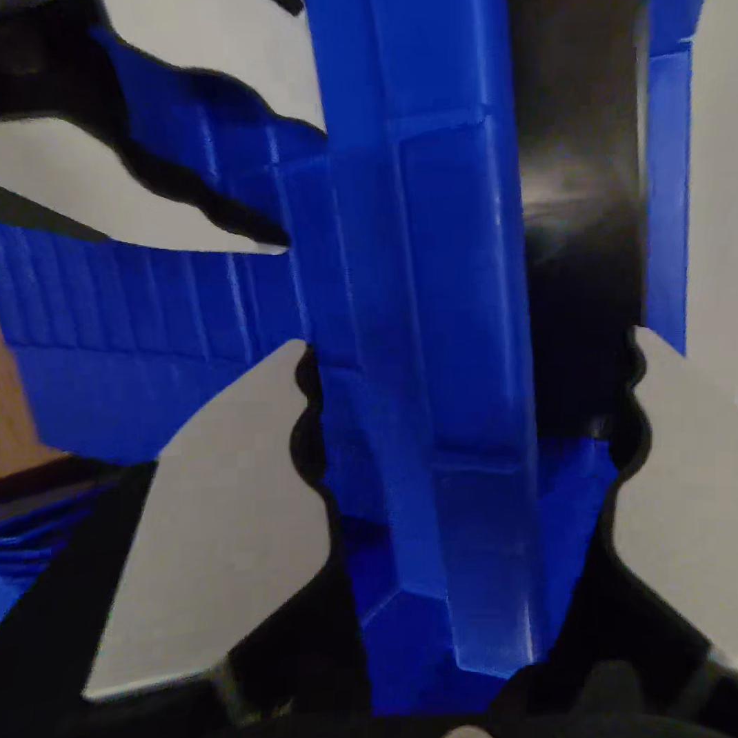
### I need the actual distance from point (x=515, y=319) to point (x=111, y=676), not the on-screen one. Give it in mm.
89

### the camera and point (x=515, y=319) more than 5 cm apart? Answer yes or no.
Yes.

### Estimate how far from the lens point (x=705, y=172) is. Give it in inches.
22

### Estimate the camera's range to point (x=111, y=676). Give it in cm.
7

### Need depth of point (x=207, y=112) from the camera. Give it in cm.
23

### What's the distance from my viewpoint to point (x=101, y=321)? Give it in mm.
316

